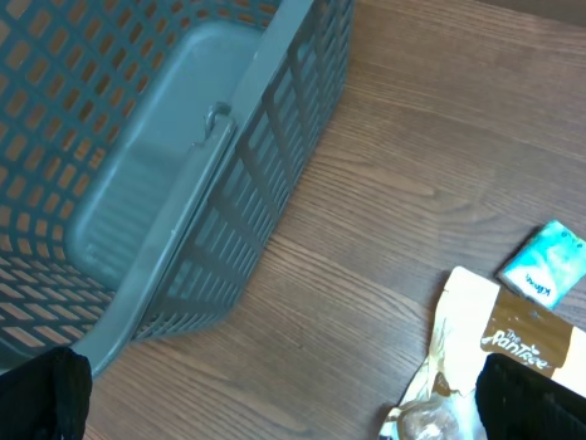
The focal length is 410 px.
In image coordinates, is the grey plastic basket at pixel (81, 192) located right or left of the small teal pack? Left
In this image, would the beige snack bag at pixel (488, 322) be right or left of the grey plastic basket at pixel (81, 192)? Right
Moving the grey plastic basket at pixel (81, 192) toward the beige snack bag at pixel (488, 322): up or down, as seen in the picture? Down
